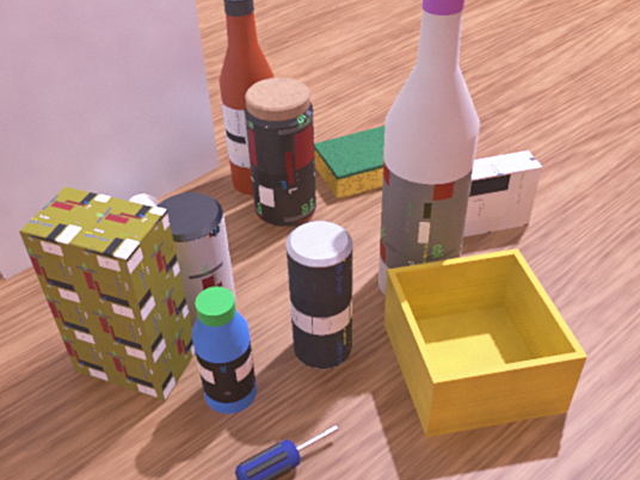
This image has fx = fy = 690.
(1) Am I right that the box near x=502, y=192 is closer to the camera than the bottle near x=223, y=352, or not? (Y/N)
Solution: N.
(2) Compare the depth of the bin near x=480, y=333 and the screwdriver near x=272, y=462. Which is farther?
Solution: The bin.
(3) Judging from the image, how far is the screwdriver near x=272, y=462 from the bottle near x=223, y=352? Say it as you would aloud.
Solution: Ninety millimetres.
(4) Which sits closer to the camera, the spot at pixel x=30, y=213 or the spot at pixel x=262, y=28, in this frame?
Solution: The spot at pixel x=30, y=213.
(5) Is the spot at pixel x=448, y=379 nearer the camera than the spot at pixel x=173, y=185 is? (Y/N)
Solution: Y.
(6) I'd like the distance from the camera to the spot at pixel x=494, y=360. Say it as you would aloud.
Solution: Six hundred twenty-one millimetres.
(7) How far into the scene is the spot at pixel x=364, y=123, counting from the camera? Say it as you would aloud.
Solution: Nine hundred twenty millimetres.
